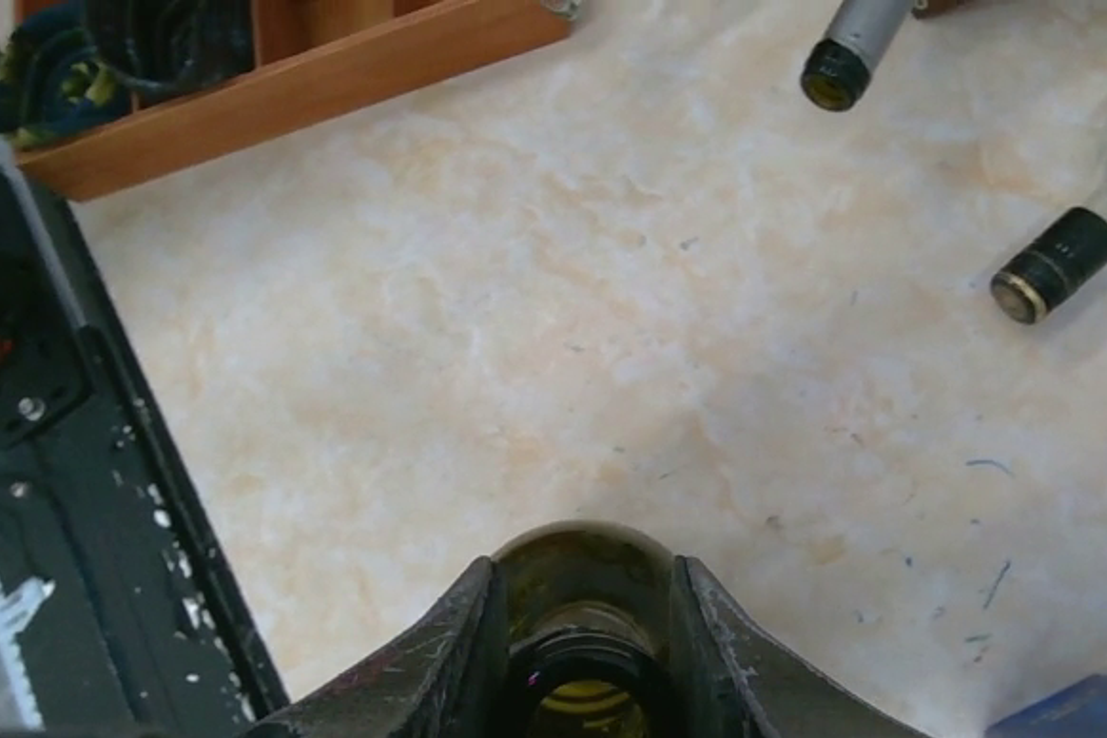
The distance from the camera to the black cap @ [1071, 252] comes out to 13.6 inches.
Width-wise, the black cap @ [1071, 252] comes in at 1.0 inches.
